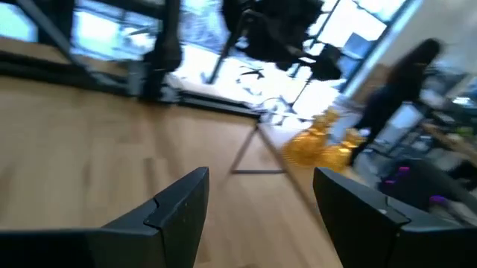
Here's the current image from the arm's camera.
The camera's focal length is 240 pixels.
Looking at this frame, should the TCP go left to align with the amber holders near column 317, row 145? True or false?
Answer:
False
Along the direction of approach, how far does the amber holders near column 317, row 145 lie ahead of the tips? Give it in inches.
Answer:
12.8 inches
